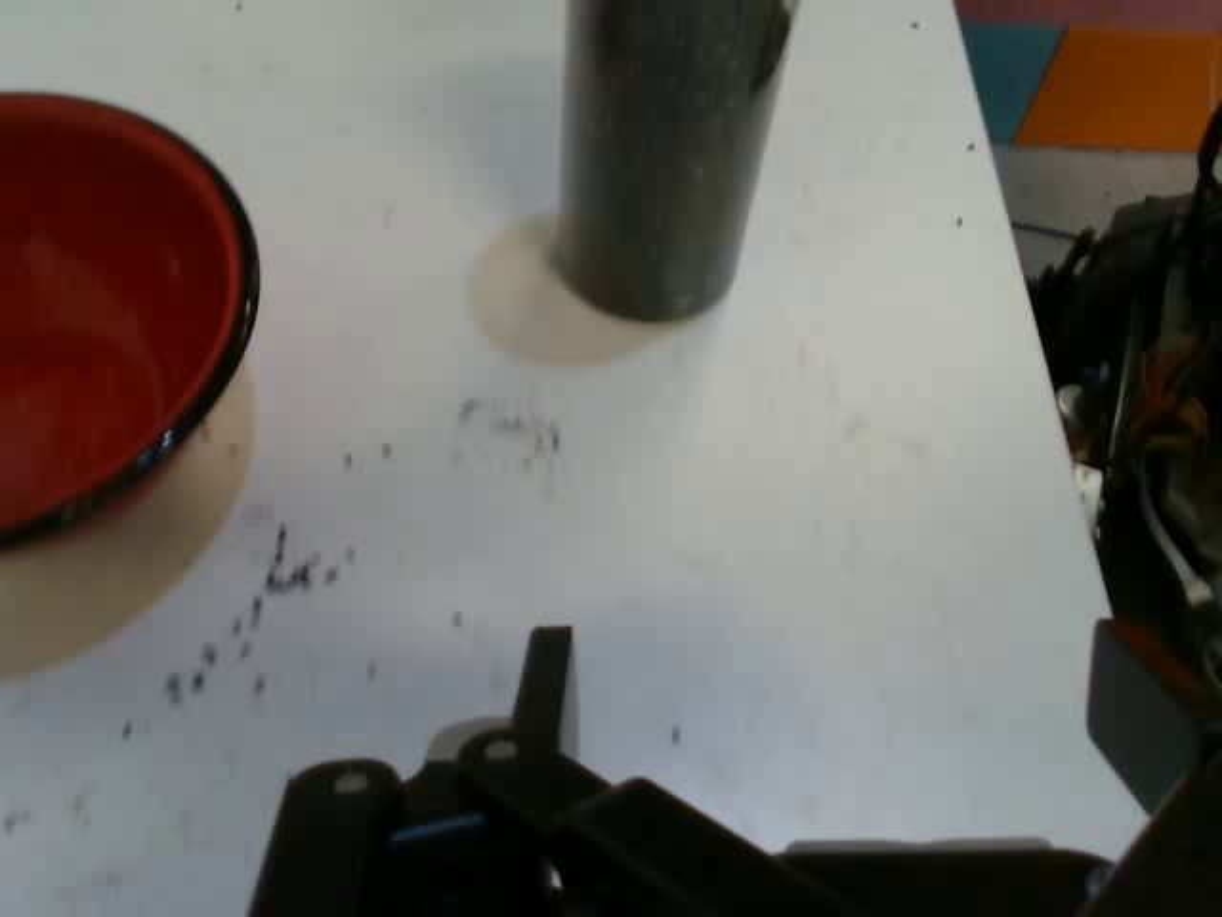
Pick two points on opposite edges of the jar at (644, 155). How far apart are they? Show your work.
Real size ≈ 6.0 cm
Endpoints: (561, 150), (759, 164)
Size in pixels = sqrt((759 - 561)^2 + (164 - 150)^2) = 198 px
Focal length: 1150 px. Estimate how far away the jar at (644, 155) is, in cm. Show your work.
Depth = focal length * real size / size in pixels = 1150 * 6.0 / 198 = 34.8 cm
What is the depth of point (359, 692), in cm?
32.4
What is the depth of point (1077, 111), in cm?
125.7
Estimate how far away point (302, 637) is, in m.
0.331
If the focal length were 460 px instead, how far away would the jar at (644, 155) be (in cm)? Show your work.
Depth = focal length * real size / size in pixels = 460 * 6.0 / 198 = 13.9 cm
